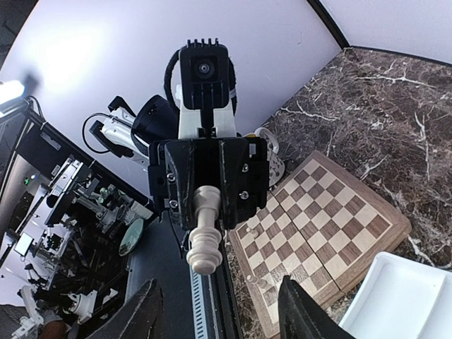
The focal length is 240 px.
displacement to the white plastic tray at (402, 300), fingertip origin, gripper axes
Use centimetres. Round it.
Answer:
right 24, down 17, forward 7
